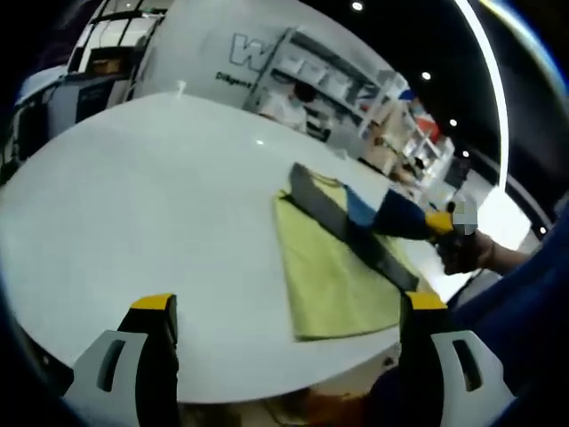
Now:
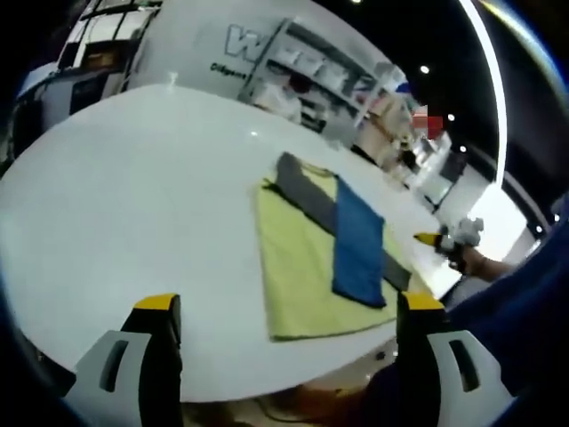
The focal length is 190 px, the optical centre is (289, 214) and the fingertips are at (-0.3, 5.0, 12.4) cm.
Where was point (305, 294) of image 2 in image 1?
[325, 297]
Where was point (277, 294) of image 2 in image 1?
[300, 298]
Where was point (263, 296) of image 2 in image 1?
[287, 300]
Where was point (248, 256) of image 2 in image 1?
[267, 263]
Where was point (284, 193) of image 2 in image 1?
[299, 203]
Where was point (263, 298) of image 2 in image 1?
[287, 301]
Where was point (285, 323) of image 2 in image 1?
[309, 324]
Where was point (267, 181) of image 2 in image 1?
[283, 193]
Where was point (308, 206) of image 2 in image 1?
[321, 216]
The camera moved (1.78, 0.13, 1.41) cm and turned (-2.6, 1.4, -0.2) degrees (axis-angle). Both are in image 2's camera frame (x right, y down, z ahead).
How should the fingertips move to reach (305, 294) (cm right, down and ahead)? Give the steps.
Same point in image 1: (325, 297)
Lens distortion: too large to triangulate
Depth by eye ≈ 18.4 cm
Right of the camera ≈ 1.7 cm
Down from the camera ≈ 8.3 cm
Offset = (right, down, depth) − fingertips = (1.7, 8.3, 18.4) − (-0.3, 5.0, 12.4) = (2.0, 3.3, 6.0) cm
Between the fingers? no
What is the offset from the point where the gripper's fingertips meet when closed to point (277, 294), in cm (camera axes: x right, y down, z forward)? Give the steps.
Same point in image 1: (300, 298)
Lens distortion: too large to triangulate
Depth by eye ≈ 16.9 cm
Right of the camera ≈ -1.1 cm
Down from the camera ≈ 7.7 cm
Offset = (right, down, depth) − fingertips = (-1.1, 7.7, 16.9) − (-0.3, 5.0, 12.4) = (-0.8, 2.7, 4.5) cm
Between the fingers? no
